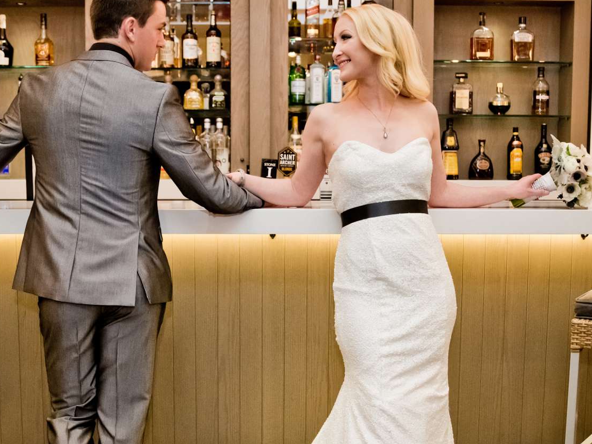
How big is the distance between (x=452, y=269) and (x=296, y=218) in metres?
0.74

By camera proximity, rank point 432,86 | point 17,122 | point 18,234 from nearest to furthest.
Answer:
point 17,122 < point 18,234 < point 432,86

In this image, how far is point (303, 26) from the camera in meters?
4.66

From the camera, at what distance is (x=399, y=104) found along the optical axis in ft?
8.07

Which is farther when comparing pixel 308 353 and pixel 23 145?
pixel 308 353

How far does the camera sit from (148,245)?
2302 mm

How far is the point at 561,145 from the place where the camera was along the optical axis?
2687 mm

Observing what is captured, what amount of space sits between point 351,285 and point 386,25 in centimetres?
77

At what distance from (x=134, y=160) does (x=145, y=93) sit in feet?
0.62

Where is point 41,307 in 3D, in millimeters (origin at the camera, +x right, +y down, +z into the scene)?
(-751, 252, 2297)

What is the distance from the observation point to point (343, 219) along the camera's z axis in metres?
2.47

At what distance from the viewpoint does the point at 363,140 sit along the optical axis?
2394 mm

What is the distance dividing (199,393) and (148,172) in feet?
3.49

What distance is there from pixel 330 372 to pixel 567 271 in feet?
3.21

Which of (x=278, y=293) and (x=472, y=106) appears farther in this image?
(x=472, y=106)

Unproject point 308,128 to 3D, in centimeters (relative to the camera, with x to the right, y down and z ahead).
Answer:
(4, -29, 252)

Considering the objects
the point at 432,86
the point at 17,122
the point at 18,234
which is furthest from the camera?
the point at 432,86

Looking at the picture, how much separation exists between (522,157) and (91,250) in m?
3.15

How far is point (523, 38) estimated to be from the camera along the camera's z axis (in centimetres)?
457

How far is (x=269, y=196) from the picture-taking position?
2.58 m

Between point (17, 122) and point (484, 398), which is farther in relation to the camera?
point (484, 398)

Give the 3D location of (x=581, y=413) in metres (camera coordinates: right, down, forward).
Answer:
(1.11, 0.75, 3.17)

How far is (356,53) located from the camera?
2391 mm
